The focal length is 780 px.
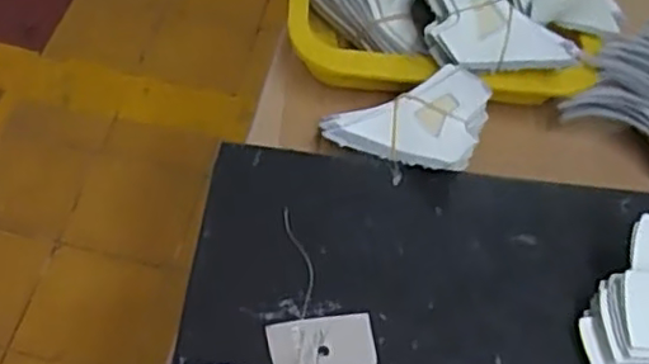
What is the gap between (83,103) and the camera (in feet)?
4.414

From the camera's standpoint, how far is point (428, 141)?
45.1 centimetres

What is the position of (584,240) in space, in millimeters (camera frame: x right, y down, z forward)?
(141, 32, 440)

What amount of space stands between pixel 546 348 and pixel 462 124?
0.130m

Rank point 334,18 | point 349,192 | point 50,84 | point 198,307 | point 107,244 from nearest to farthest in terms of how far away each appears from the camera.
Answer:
point 198,307 → point 349,192 → point 334,18 → point 107,244 → point 50,84

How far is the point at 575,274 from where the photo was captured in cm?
42.3

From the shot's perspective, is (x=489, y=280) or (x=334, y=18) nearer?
(x=489, y=280)

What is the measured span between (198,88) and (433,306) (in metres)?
1.101

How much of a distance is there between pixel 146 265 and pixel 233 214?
0.840 meters

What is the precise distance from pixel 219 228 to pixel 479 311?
0.143m

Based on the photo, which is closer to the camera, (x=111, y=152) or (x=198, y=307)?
(x=198, y=307)

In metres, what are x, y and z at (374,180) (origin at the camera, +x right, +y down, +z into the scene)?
(0.027, -0.001, 0.445)

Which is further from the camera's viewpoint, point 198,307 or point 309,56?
point 309,56

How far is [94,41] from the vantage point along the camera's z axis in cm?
142.1

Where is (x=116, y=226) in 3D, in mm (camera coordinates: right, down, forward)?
(-342, 73, 1244)

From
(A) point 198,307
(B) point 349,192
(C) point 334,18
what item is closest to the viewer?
(A) point 198,307

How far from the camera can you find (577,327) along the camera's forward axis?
403 millimetres

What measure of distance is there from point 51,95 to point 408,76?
3.365 feet

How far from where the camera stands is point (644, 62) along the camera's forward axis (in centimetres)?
47.8

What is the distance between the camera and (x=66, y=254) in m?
1.216

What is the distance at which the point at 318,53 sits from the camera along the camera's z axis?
1.547ft

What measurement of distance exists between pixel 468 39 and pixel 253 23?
1.078m

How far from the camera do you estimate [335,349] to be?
384mm
